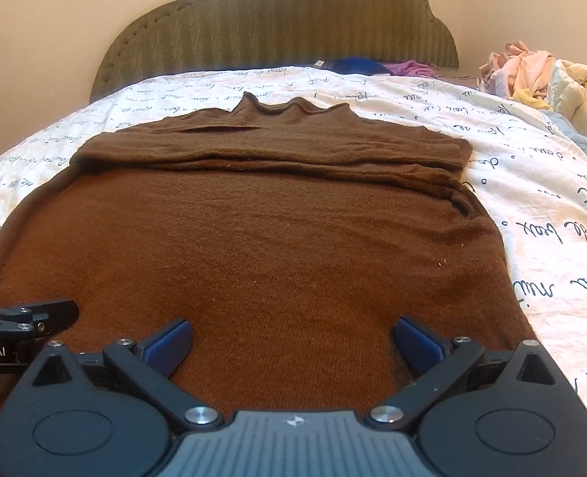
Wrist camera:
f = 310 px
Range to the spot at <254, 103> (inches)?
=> Estimated at 16.6 inches.
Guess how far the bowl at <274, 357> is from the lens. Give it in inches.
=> I don't see any bowl in this image.
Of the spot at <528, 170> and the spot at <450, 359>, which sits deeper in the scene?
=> That's the spot at <528, 170>.
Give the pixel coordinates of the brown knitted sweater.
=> <257, 236>
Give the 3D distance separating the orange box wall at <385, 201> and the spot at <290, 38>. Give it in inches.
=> I can't spot any orange box wall.
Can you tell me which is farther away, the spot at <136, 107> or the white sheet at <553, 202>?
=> The spot at <136, 107>, by depth.
